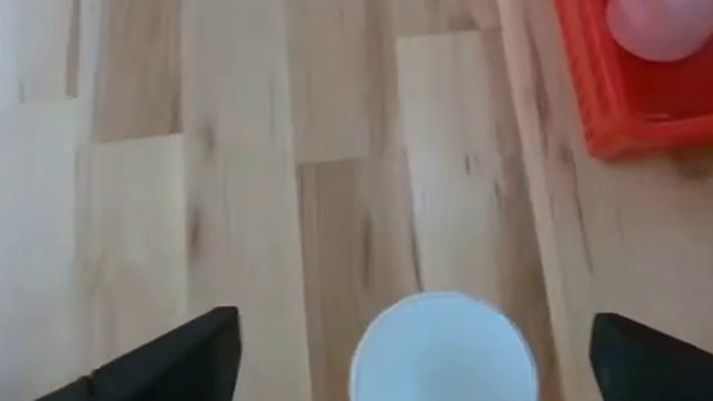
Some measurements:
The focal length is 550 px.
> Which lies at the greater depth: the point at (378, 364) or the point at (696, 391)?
The point at (378, 364)
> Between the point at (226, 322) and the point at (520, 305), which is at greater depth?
The point at (520, 305)
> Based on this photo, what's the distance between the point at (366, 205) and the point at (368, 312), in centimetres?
~4.0cm
